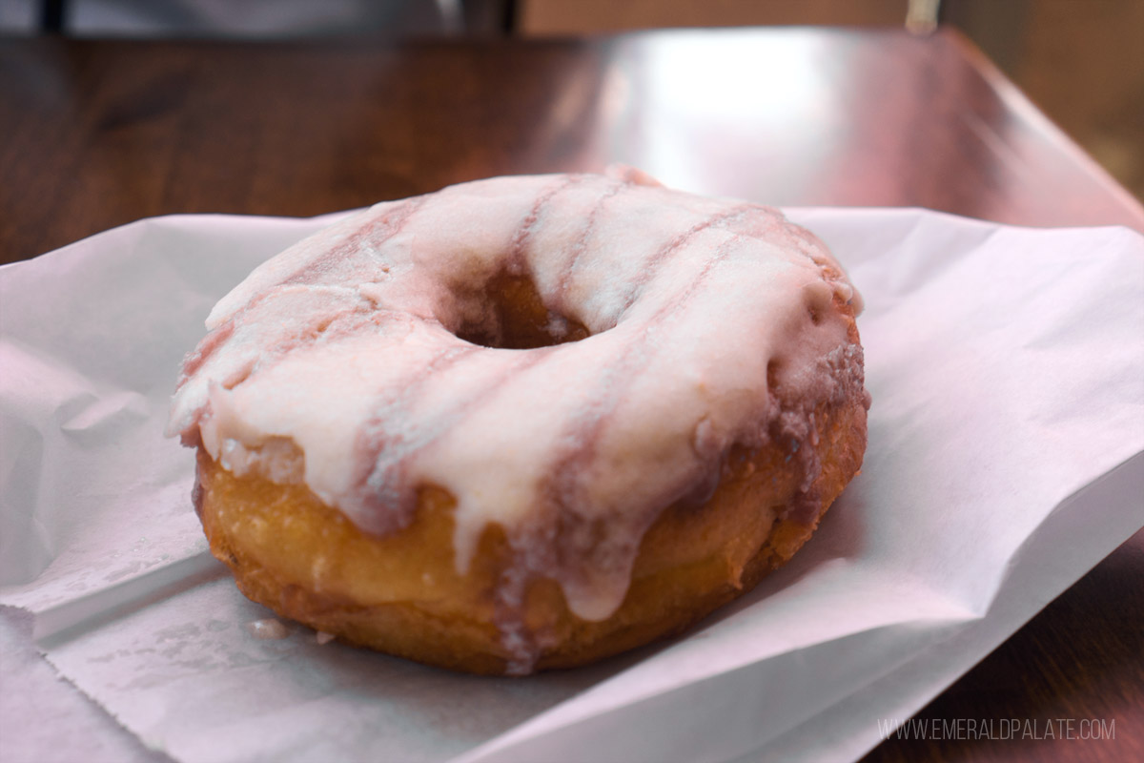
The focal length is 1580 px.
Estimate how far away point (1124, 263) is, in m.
0.249
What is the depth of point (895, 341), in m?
0.268
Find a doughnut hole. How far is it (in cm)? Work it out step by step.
Pixel: (517, 317)
Endpoints: (465, 296), (589, 332)
Apparent size = √((589 − 465)² + (332 − 296)²) = 129 px
Real size ≈ 2.0 cm
Depth = focal length × real size ÷ apparent size = 1580 × 2.0 ÷ 129 = 24.5 cm
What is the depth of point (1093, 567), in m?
0.212
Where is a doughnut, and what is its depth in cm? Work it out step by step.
Pixel: (521, 419)
Endpoints: (201, 470), (859, 367)
Apparent size = √((859 − 201)² + (470 − 367)²) = 666 px
Real size ≈ 8.7 cm
Depth = focal length × real size ÷ apparent size = 1580 × 8.7 ÷ 666 = 20.6 cm
